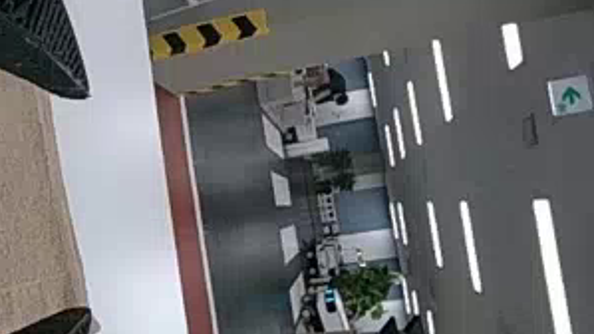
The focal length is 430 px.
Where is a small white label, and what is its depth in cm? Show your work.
Position in the image: (569, 90)
Edge pixels: (568, 77), (575, 113)
Span in pixels = sqrt((575 - 568)^2 + (113 - 77)^2) = 37 px
Physical span: about 22.5 cm
Distance from the camera = focal length * physical span / span in pixels = 430 * 22.5 / 37 = 261.5 cm
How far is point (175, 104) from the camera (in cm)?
308.2
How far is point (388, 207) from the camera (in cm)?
952.6
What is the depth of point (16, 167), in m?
0.308
